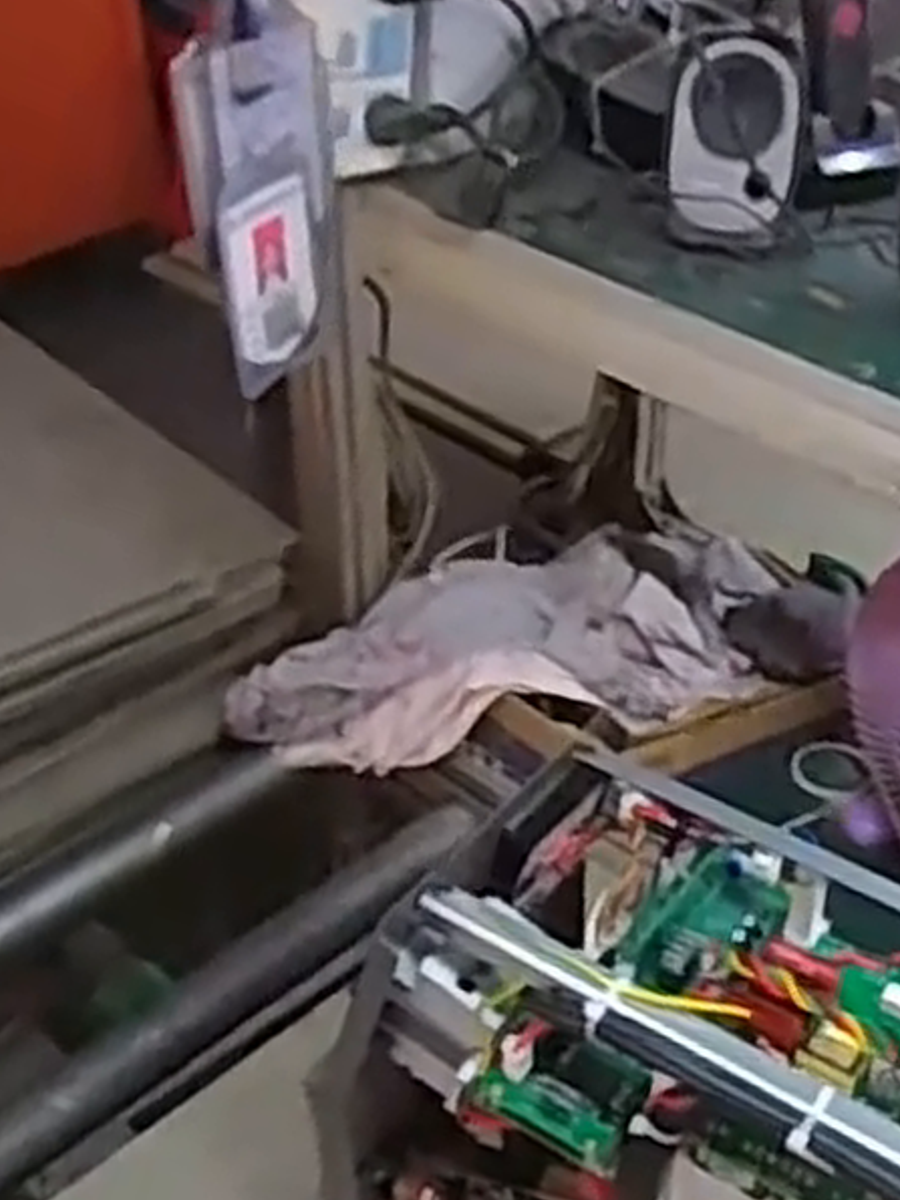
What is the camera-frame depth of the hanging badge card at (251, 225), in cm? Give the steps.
Edges: (217, 34), (273, 390)
Physical size parallel to the image plane: about 18.4 cm
Apparent size = sqrt((273 - 217)^2 + (390 - 34)^2) = 360 px
Focal length: about 1580 px
Distance from the camera = focal length * physical size / apparent size = 1580 * 18.4 / 360 = 80.8 cm
